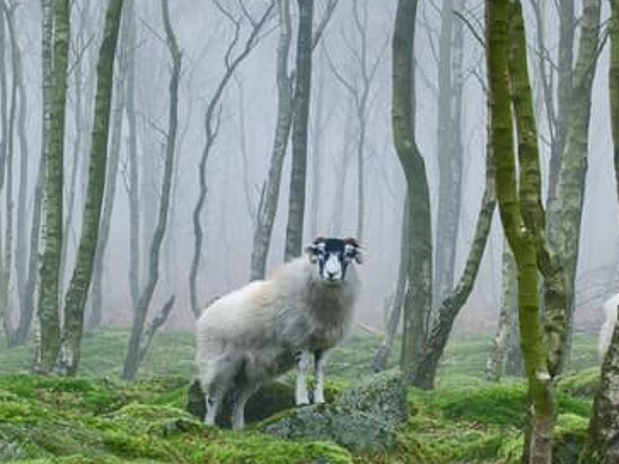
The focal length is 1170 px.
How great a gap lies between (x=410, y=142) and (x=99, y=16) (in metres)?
35.2

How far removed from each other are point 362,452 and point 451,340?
2776 cm

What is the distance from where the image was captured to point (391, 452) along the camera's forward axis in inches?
481

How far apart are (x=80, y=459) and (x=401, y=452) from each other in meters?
4.37

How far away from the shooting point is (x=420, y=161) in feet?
60.3

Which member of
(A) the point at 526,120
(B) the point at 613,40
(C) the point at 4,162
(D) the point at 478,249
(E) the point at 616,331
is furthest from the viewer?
(C) the point at 4,162

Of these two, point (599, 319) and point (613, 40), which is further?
point (599, 319)

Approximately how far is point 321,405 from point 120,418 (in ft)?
7.14

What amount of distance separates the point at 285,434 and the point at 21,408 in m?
3.30

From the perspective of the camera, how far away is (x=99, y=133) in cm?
1809

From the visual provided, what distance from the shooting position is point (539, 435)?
6205mm

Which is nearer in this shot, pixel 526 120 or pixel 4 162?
pixel 526 120

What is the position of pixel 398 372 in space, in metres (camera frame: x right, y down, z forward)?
(1.08, 1.71, 14.13)

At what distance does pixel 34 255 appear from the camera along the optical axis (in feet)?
102

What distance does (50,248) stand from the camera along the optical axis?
17.9 meters

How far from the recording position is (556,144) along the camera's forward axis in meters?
26.5

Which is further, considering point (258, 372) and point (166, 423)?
point (258, 372)

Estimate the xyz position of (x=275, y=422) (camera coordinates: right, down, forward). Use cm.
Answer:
(-37, 214, 1324)

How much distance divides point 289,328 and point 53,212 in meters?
4.82

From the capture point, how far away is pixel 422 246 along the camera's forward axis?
18.2 metres

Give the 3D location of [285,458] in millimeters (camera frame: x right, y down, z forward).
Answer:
(-223, 2184, 11332)

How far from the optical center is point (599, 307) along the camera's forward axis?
4990 cm

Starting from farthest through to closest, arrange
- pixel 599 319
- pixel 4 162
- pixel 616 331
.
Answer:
pixel 599 319 > pixel 4 162 > pixel 616 331
